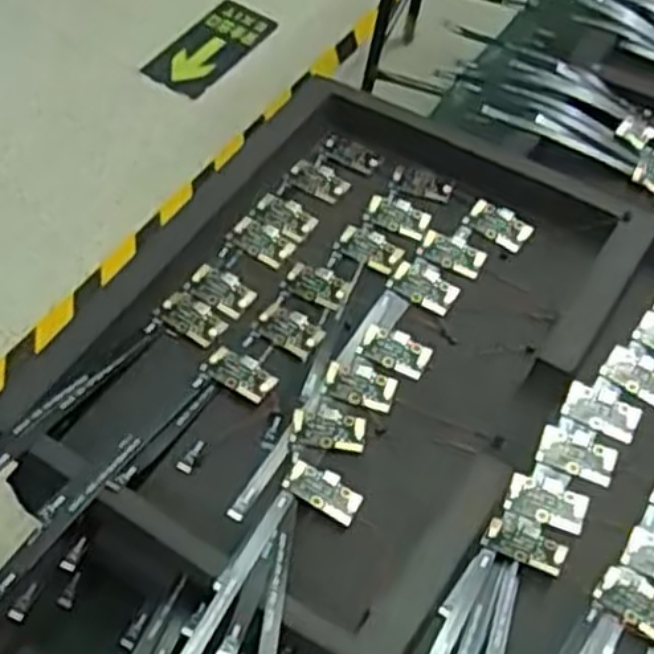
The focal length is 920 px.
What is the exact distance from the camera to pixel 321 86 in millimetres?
581

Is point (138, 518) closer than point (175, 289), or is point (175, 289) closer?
point (138, 518)

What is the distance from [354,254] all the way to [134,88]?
142.9 cm

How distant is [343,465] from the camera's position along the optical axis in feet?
1.49

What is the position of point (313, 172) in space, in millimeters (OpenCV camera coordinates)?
(-9, -93, 565)

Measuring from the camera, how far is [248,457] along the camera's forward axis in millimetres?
458

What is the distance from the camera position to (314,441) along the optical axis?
45.9 centimetres

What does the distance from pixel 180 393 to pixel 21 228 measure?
50.53 inches

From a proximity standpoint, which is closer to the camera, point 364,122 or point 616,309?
point 616,309

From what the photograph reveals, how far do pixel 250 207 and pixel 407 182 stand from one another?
0.317 ft

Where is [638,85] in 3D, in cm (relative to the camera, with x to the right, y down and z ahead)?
(22.1, -17.1, 66.6)

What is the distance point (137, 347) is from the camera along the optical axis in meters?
0.48

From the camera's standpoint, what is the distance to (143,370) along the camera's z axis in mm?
473

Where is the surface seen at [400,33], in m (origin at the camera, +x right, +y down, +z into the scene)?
(0.153, -0.613, 1.962)

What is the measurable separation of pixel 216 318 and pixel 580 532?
21.7cm

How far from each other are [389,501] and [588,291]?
17.2cm

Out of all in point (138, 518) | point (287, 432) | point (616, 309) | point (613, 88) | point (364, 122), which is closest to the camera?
point (138, 518)

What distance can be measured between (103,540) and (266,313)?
0.485 feet

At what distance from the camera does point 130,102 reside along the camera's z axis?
1.82 m

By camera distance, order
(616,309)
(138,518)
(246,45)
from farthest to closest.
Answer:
(246,45)
(616,309)
(138,518)

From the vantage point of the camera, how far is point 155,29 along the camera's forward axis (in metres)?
1.97

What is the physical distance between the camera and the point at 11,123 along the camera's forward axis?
1827mm

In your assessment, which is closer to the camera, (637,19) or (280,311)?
(280,311)
